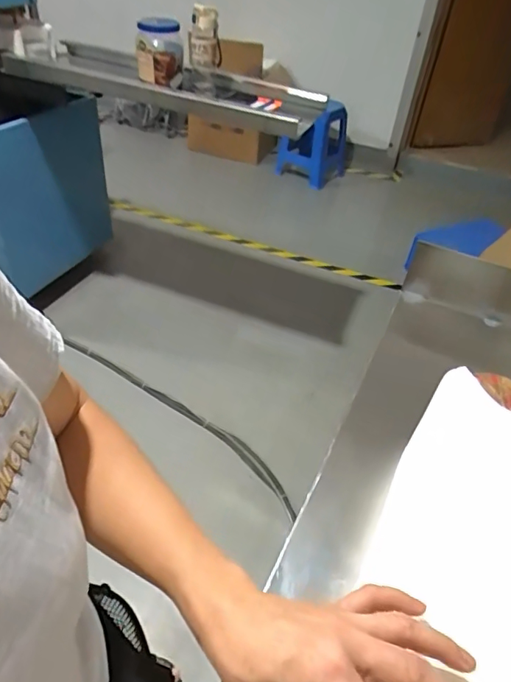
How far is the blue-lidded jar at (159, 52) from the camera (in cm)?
144.3
